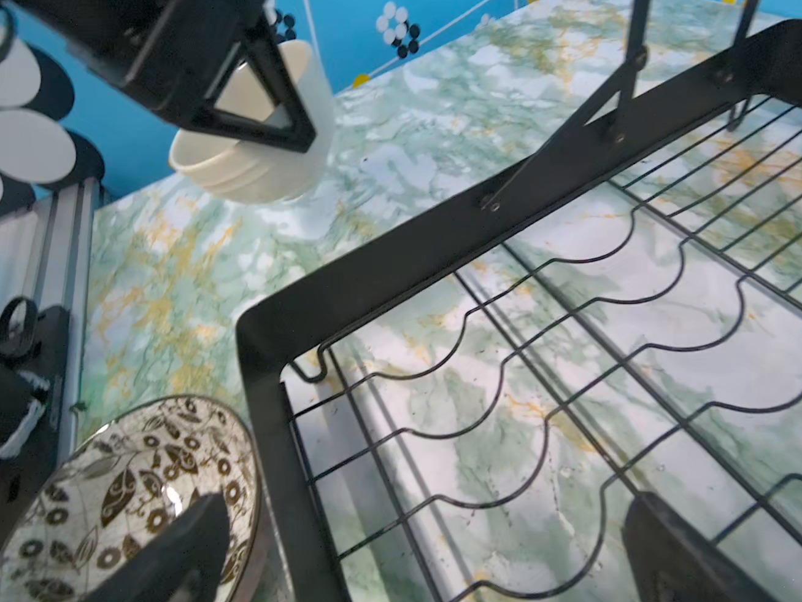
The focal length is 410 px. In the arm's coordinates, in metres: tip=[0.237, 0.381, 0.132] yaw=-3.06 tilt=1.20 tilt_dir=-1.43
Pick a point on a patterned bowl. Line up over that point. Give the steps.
Patterned bowl: at (173, 451)
Where the gripper would land: (457, 593)
Offset right in the image ≈ -0.146 m
Offset up in the image ≈ 0.057 m
Image right, in the arm's axes = (cos(yaw), sin(yaw)) = (cos(-3.06), sin(-3.06)) = (-0.997, -0.082)
Image up, in the arm's axes = (-sin(yaw), cos(yaw)) = (0.082, -0.997)
Move = offset right * image right + offset up * image up = -0.146 * (-0.997, -0.082) + 0.057 * (0.082, -0.997) = (0.150, -0.045) m
New position = tip + move = (0.237, 0.381) + (0.150, -0.045) = (0.387, 0.336) m
Length of the move = sqrt(0.150^2 + (-0.045)^2) = 0.157 m
Lined up before moving (within 0.02 m)? 0.157 >= 0.02, so no
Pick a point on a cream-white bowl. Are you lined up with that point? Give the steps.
Cream-white bowl: at (246, 172)
Where the gripper would land: (457, 593)
Offset right in the image ≈ -0.111 m
Offset up in the image ≈ 0.189 m
Image right, in the arm's axes = (cos(yaw), sin(yaw)) = (cos(-3.06), sin(-3.06)) = (-0.997, -0.082)
Image up, in the arm's axes = (-sin(yaw), cos(yaw)) = (0.082, -0.997)
Move = offset right * image right + offset up * image up = -0.111 * (-0.997, -0.082) + 0.189 * (0.082, -0.997) = (0.126, -0.179) m
New position = tip + move = (0.237, 0.381) + (0.126, -0.179) = (0.363, 0.202) m
Length of the move = sqrt(0.126^2 + (-0.179)^2) = 0.219 m
Lined up (within 0.02 m)? 0.219 >= 0.02, so no
